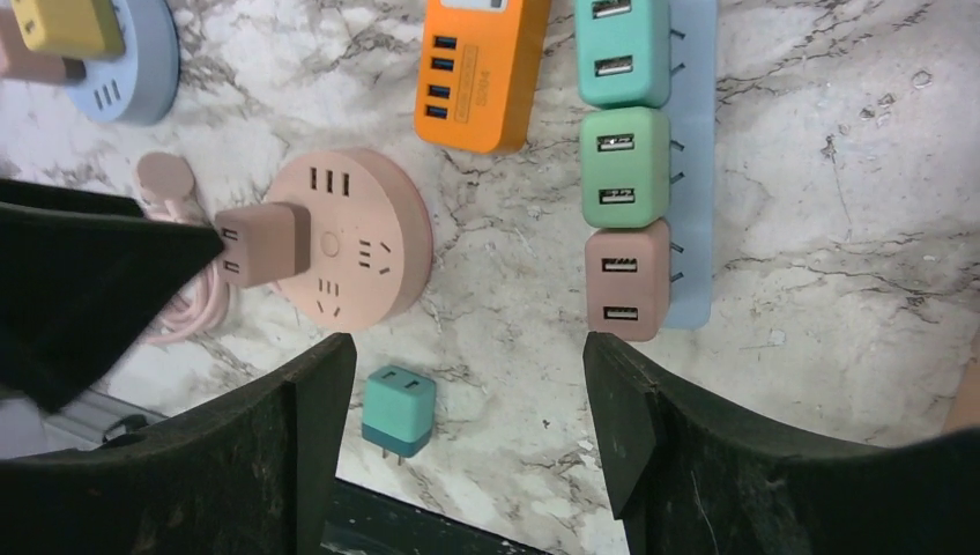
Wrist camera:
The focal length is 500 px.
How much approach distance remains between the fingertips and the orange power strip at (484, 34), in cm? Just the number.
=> 14.6
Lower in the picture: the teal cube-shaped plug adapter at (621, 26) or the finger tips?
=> the finger tips
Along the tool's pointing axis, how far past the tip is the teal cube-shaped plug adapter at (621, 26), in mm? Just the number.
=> 82
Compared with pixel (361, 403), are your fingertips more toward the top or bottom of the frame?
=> top
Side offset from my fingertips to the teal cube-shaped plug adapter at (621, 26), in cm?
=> right 4.8
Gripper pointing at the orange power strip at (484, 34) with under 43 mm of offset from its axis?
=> yes
